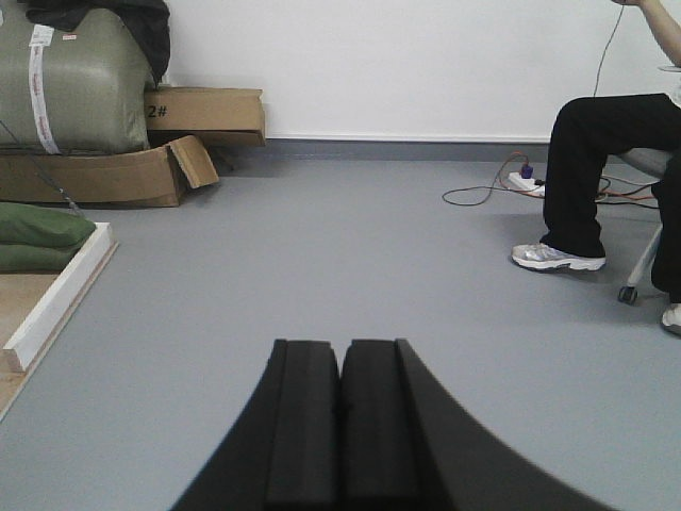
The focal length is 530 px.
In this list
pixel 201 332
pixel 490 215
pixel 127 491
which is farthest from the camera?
pixel 490 215

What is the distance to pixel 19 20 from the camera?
2059mm

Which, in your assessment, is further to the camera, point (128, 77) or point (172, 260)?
point (128, 77)

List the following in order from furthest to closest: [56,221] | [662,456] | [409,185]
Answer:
[409,185] > [56,221] > [662,456]

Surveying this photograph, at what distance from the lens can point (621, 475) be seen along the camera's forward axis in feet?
3.75

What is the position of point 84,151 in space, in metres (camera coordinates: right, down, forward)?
(-0.987, -0.334, 2.057)

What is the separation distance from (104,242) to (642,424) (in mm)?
1702

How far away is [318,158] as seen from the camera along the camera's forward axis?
2.73m

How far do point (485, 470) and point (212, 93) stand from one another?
246.3 centimetres

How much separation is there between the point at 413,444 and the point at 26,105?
227.1 centimetres

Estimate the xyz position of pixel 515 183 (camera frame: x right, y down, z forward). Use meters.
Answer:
(0.829, -0.255, 2.488)

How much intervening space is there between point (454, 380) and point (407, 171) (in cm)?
142.5

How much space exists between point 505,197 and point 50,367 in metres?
1.88

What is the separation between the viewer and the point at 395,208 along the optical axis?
226.7 cm

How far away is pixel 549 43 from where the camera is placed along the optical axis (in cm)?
242.2

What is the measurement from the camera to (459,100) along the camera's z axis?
257.2 centimetres

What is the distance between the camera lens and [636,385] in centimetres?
138.2

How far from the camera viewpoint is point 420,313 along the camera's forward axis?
1.63 metres

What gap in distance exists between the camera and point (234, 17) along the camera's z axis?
93.14 inches

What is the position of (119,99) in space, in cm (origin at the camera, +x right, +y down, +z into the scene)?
(-84.3, -53.1, 203.6)

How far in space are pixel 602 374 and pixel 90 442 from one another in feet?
4.21

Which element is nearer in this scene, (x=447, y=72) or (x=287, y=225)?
(x=287, y=225)

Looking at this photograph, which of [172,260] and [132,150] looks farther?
[132,150]
